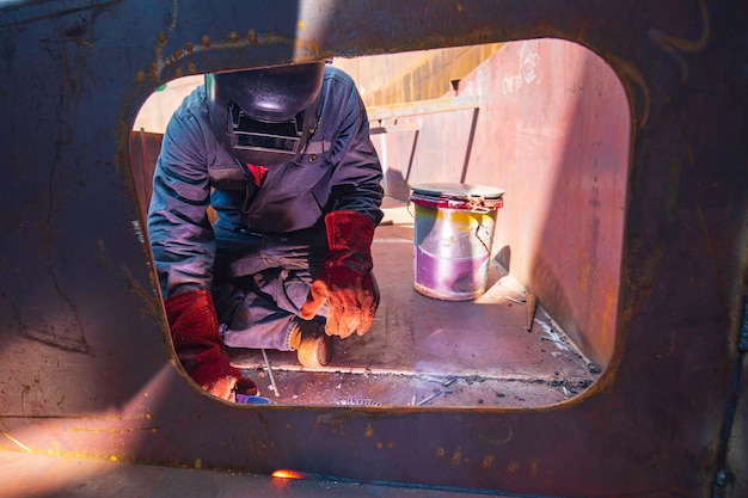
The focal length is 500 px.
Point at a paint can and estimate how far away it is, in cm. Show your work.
Location: (453, 238)
Opposite edges: (447, 300), (459, 183)
Span in pixels = √((459 - 447)² + (300 - 183)²) = 118 px
Actual span ≈ 42.6 cm
Depth = focal length · actual span / span in pixels = 500 · 42.6 / 118 = 180.5 cm
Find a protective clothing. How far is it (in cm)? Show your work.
Location: (258, 214)
Opposite edges: (167, 297), (359, 97)
Span in pixels = √((359 - 167)² + (297 - 97)²) = 277 px
Actual span ≈ 77.7 cm
Depth = focal length · actual span / span in pixels = 500 · 77.7 / 277 = 140.3 cm
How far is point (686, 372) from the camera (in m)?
0.59
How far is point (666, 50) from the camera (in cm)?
53.4
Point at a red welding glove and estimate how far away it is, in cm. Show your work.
Location: (345, 276)
Opposite edges: (341, 337), (351, 211)
Span in pixels = √((351 - 341)² + (337 - 211)²) = 126 px
Actual span ≈ 30.3 cm
Depth = focal length · actual span / span in pixels = 500 · 30.3 / 126 = 120.2 cm
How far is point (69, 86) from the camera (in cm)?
60.5
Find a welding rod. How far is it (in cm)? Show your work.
Location: (270, 375)
Opposite edges: (263, 350), (277, 397)
Span in pixels = √((277 - 263)² + (397 - 350)²) = 49 px
Actual span ≈ 12.5 cm
Depth = focal length · actual span / span in pixels = 500 · 12.5 / 49 = 127.6 cm
